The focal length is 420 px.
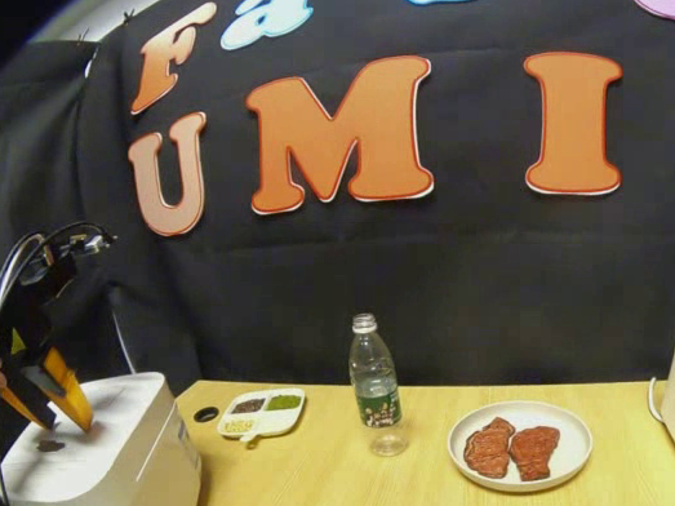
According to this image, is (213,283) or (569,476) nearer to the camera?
(569,476)

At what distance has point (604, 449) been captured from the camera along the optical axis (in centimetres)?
40.2

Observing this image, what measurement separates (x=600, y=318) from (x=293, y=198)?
60.4 cm

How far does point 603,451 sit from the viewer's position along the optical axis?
400 mm

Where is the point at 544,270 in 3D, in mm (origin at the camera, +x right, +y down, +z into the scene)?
(333, 25, 617)

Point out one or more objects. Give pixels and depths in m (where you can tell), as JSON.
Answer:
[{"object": "bean tray", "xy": [260, 411], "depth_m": 0.717}, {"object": "water bottle", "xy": [376, 382]}, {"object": "cooker", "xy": [106, 478]}]

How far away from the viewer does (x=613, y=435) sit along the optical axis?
42.7 cm

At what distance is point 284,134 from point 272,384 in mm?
562

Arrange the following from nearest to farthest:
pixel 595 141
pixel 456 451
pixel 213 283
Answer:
pixel 456 451
pixel 595 141
pixel 213 283

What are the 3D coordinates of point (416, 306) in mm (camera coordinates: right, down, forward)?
(139, 108, 721)

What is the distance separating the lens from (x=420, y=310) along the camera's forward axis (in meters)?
0.720

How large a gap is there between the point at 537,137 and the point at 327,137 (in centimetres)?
35.6

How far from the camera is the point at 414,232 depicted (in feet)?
2.292

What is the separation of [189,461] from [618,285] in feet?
2.379

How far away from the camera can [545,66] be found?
0.568 m

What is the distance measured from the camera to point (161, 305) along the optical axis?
38.63 inches

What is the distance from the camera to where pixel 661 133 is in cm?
50.3

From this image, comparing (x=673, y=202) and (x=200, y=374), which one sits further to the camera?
(x=200, y=374)
